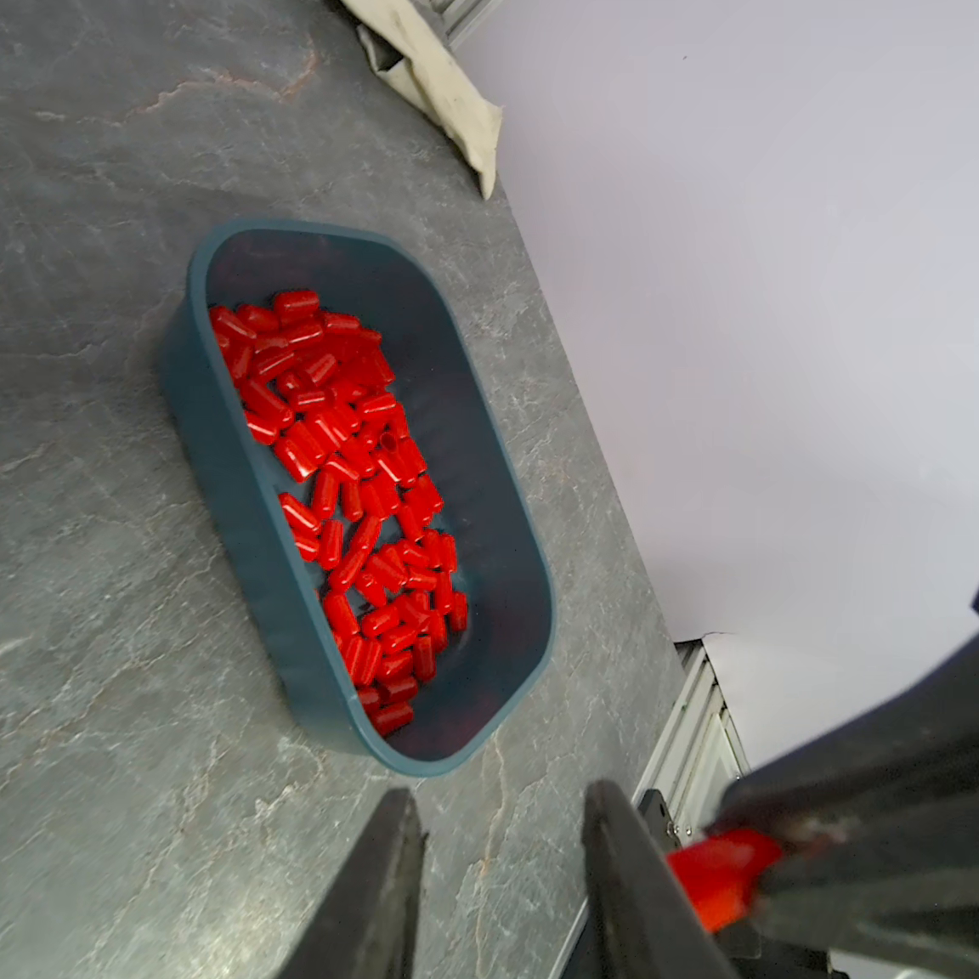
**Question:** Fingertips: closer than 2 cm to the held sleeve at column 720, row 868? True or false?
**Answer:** False

